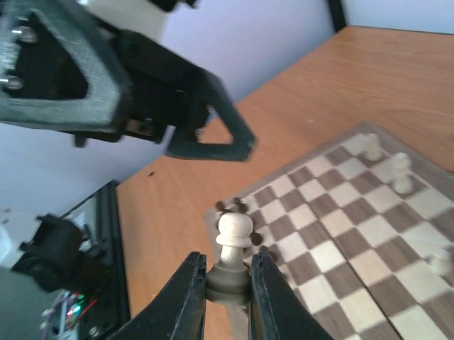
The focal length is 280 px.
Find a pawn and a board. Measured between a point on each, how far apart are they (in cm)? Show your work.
Pawn: at (228, 279), depth: about 8.4 cm
Board: at (353, 242), depth: about 29.7 cm
Offset across the image: about 14.4 cm
Depth offset = 29.7 - 8.4 = 21.3 cm
Straight-line distance = sqrt(offset across the image^2 + depth offset^2) = sqrt(14.4^2 + 21.3^2) = 25.7 cm
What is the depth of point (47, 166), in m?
0.655
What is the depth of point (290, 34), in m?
0.714
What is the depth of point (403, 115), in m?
0.414
